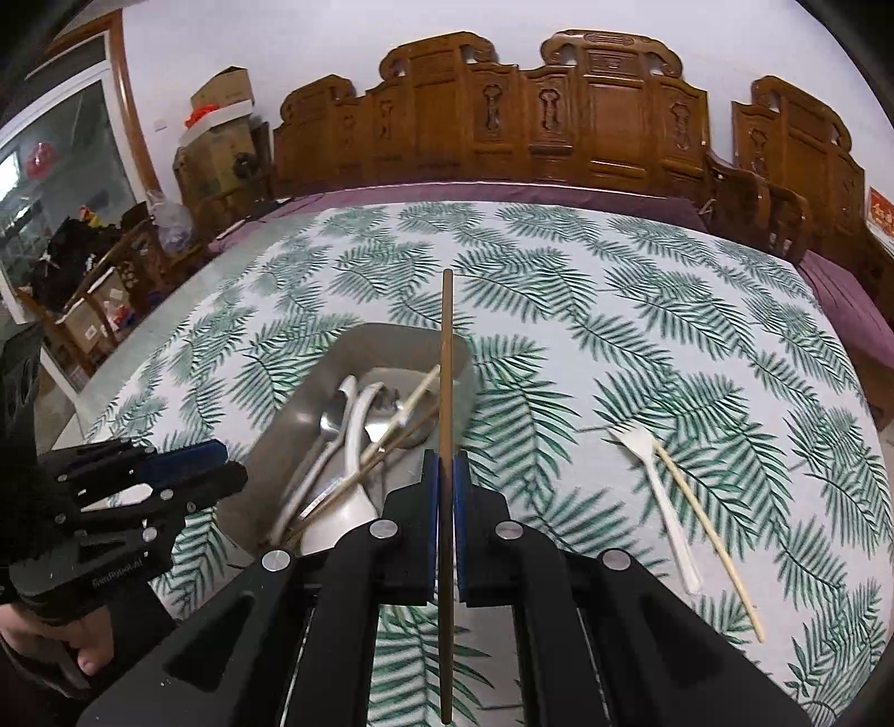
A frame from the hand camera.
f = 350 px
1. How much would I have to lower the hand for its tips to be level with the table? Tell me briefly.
The fingertips are 4 inches off the table.
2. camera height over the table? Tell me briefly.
The camera is 9 inches above the table.
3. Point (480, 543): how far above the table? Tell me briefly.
Relative to the table, the height of point (480, 543) is 5 inches.
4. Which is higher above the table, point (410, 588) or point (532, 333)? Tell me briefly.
The one that's higher is point (410, 588).
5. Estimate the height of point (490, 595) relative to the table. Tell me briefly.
Point (490, 595) is 5 inches above the table.
